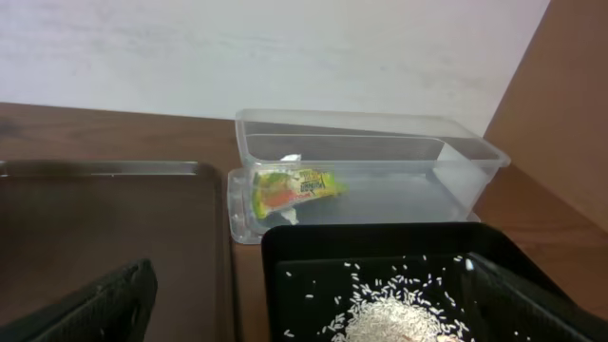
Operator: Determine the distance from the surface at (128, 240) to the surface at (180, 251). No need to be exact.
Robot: about 5 cm
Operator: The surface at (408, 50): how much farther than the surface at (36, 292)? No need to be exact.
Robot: about 33 cm
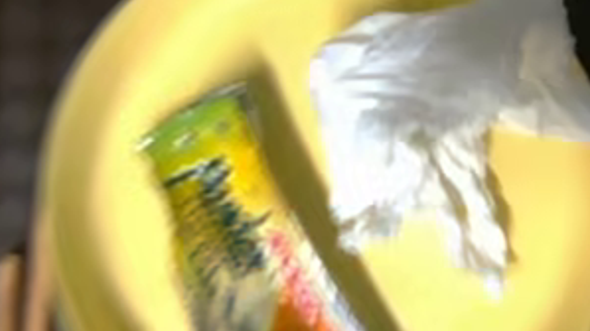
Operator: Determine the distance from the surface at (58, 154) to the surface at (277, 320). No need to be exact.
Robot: about 9 cm
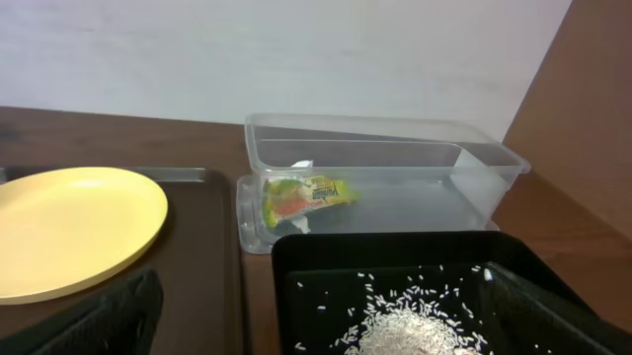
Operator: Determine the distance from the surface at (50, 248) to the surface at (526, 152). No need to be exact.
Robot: about 77 cm
